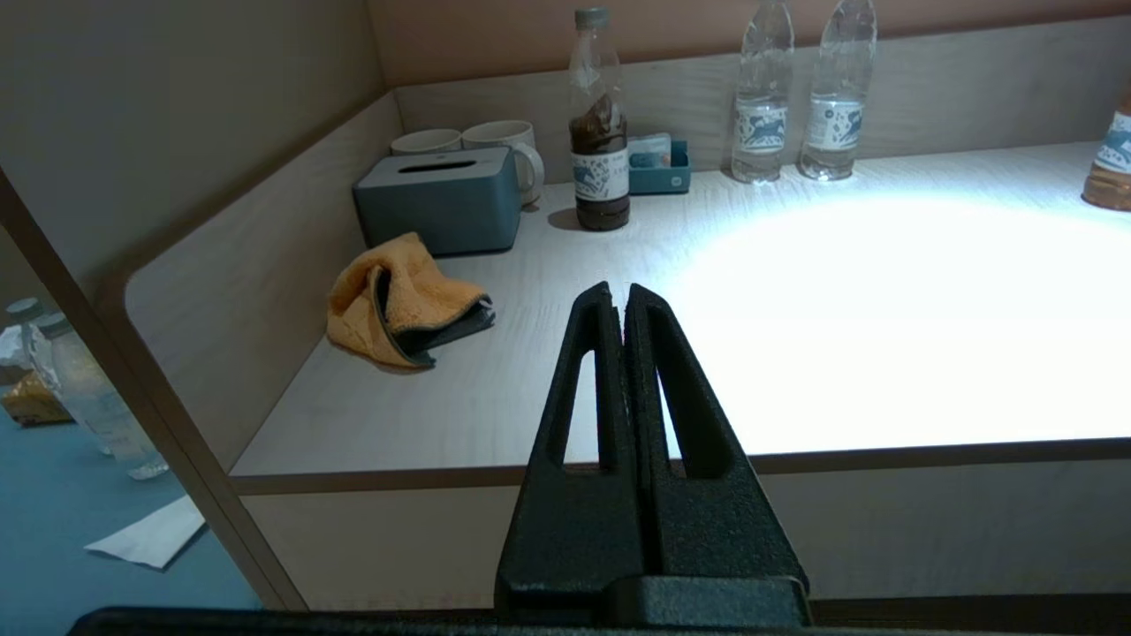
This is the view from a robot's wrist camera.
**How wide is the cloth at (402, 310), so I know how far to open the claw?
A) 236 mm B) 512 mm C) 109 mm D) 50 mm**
C)

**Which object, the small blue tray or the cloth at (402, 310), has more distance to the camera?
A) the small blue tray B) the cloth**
A)

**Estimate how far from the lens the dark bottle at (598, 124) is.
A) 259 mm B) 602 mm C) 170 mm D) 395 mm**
B)

